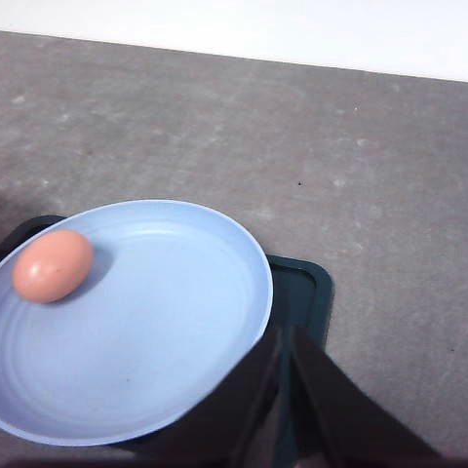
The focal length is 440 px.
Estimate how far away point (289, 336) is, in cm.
11.4
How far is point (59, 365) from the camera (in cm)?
28.6
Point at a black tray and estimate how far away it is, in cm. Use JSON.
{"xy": [301, 283], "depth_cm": 34.6}
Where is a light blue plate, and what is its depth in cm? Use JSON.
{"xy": [104, 365], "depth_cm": 28.8}
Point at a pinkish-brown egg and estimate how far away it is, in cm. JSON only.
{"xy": [55, 263], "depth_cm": 30.7}
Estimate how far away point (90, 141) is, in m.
0.491
